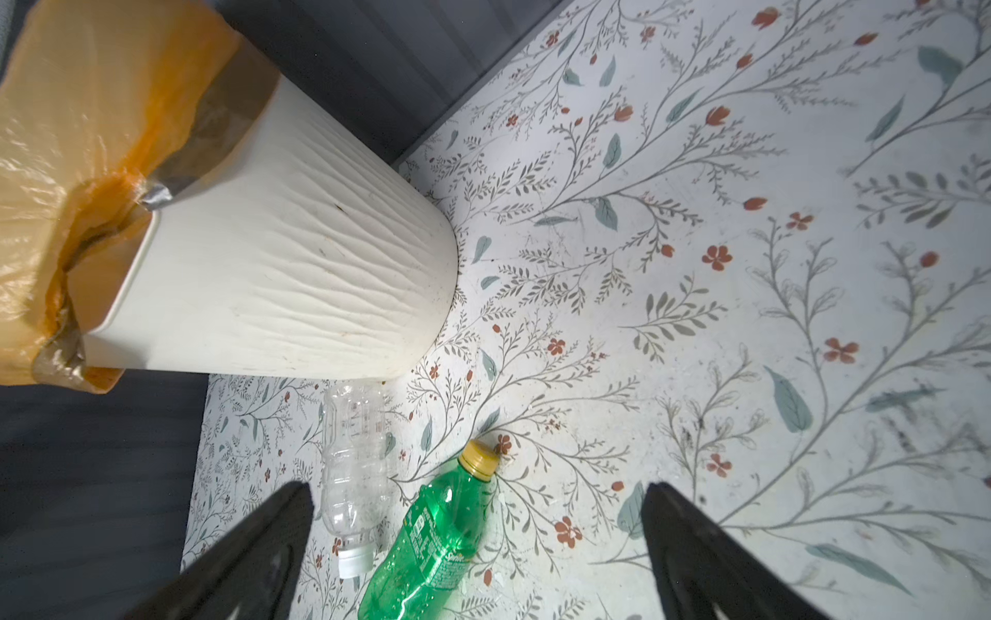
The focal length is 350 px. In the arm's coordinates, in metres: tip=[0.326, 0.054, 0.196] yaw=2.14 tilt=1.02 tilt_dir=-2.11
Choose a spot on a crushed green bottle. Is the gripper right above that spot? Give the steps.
Crushed green bottle: pixel (421, 571)
Spot straight below the gripper: (638, 475)
Error right in the image ≈ -0.154 m
Error up in the image ≈ -0.061 m
Image right, in the arm's axes = (cos(yaw), sin(yaw)) = (cos(2.14), sin(2.14)) = (-0.539, 0.842)
Image up, in the arm's axes = (-sin(yaw), cos(yaw)) = (-0.842, -0.539)
Move = error right × image right + error up × image up = -0.154 × (-0.539, 0.842) + (-0.061) × (-0.842, -0.539) = (0.134, -0.097) m
New position = tip + move = (0.326, 0.054) + (0.134, -0.097) = (0.460, -0.043) m
Distance to move = √(0.134² + (-0.097)²) = 0.165 m
Lined up (within 0.02 m)? 0.165 ≥ 0.02, so no
